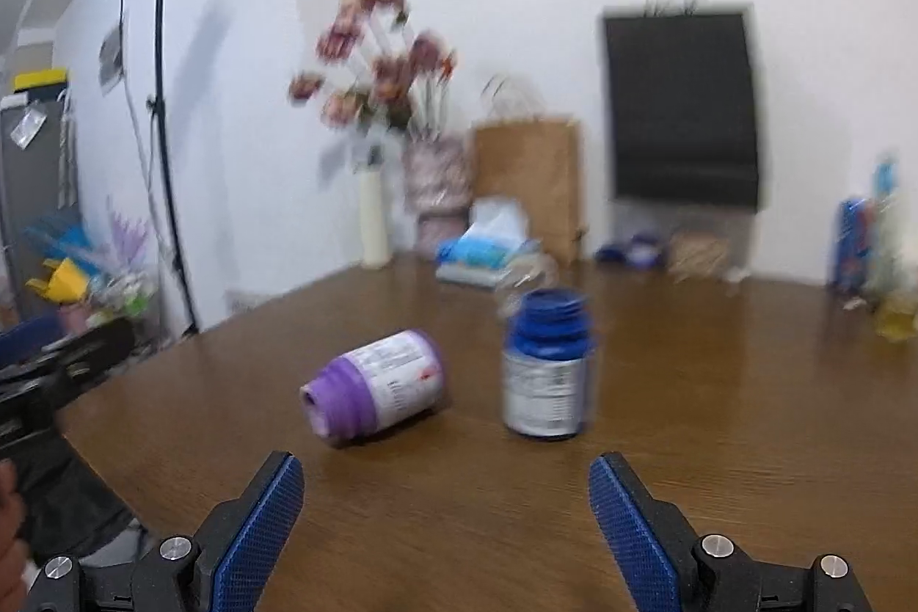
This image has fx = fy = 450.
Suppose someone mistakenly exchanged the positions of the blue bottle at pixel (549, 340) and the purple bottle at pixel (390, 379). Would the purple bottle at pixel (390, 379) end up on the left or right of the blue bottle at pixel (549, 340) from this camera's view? right
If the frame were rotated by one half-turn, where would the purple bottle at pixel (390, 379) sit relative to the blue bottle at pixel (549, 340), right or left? right
